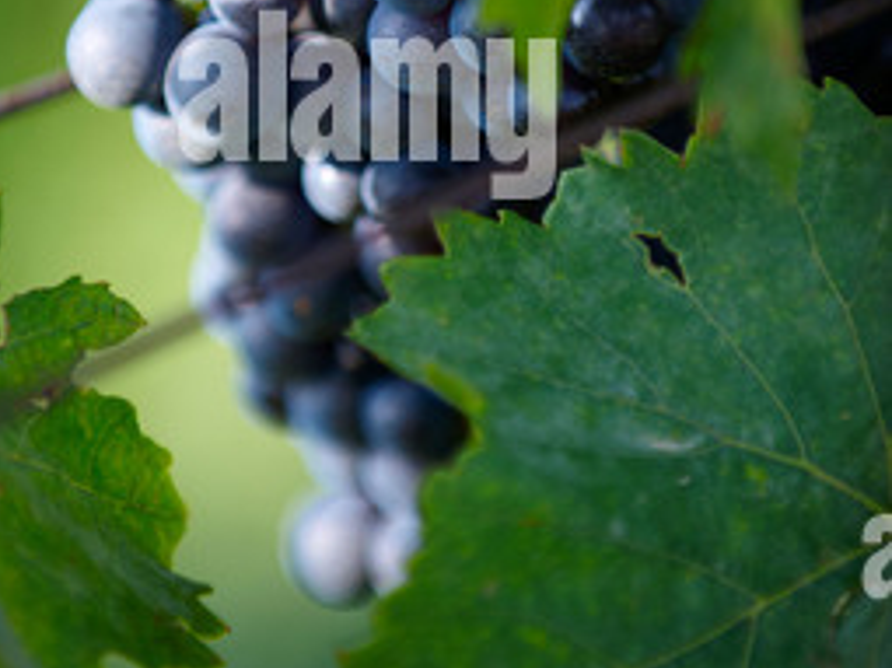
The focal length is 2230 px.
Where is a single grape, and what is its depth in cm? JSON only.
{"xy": [215, 85], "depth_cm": 27.9}
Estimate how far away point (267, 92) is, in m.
0.280
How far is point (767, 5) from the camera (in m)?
0.200
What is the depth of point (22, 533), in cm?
26.3
